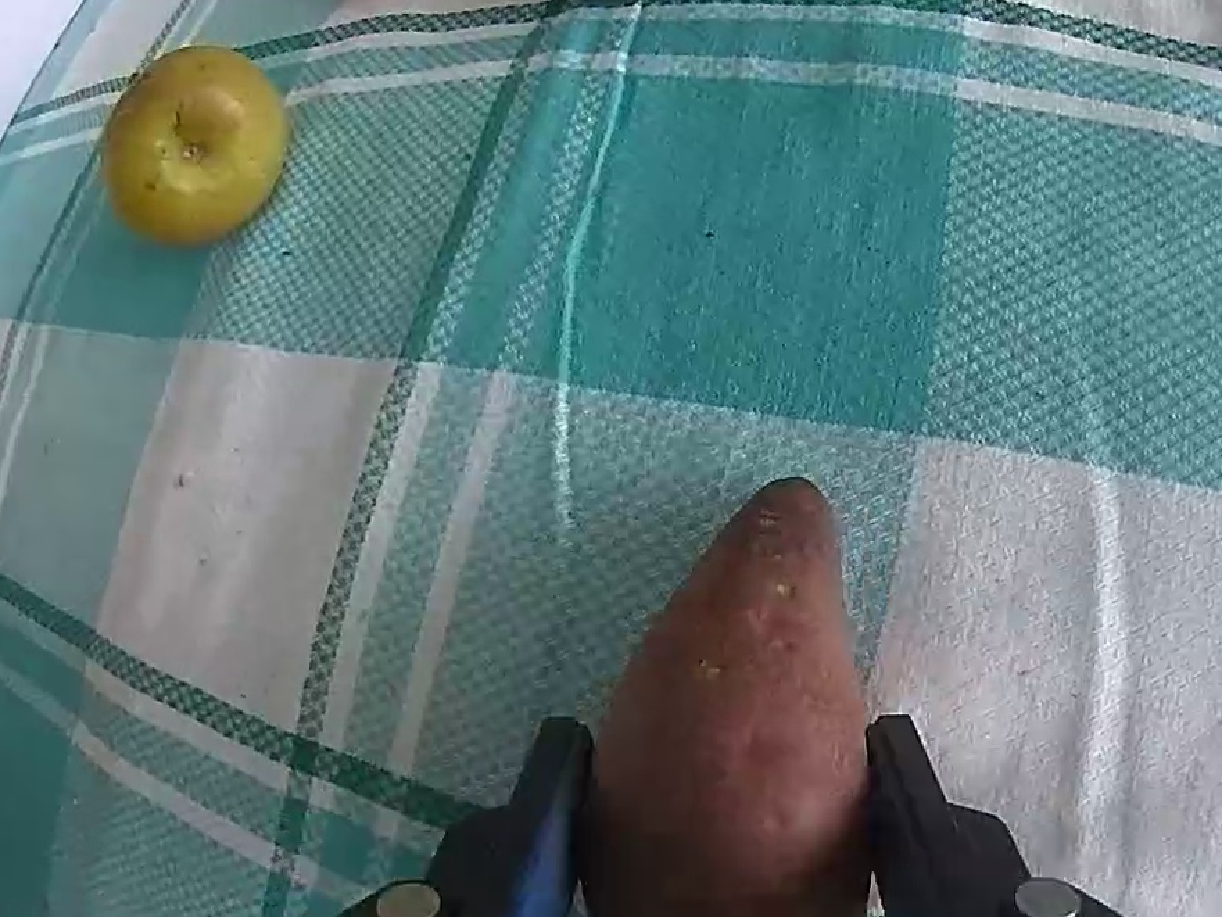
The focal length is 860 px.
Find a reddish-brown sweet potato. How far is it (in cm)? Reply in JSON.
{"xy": [727, 873], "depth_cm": 9.5}
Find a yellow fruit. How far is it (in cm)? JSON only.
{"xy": [196, 133], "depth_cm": 14.8}
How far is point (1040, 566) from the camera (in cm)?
12.6
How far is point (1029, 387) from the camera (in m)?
0.133
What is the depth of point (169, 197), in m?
0.152
